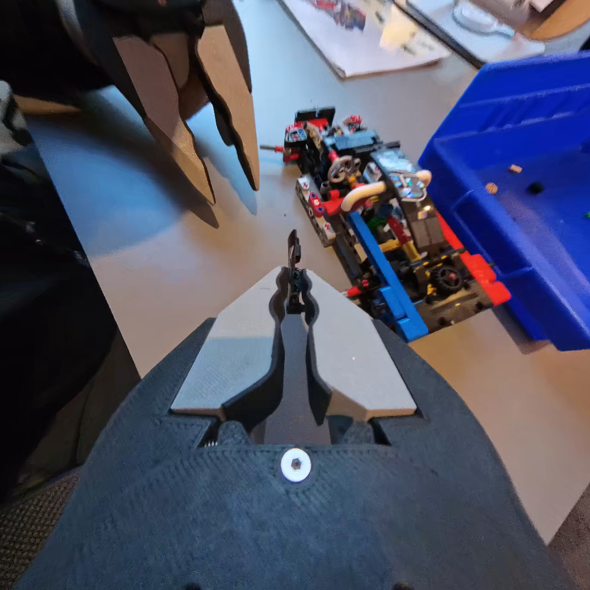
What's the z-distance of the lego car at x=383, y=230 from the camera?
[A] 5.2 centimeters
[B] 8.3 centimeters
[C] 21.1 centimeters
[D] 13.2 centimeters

C

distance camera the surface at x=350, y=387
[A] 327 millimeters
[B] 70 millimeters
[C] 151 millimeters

B

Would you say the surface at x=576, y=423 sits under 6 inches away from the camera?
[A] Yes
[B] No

B

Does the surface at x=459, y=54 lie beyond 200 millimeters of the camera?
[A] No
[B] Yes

B

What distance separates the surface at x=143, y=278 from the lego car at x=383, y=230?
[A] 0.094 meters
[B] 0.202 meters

B

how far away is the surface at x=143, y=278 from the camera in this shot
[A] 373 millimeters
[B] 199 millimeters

B

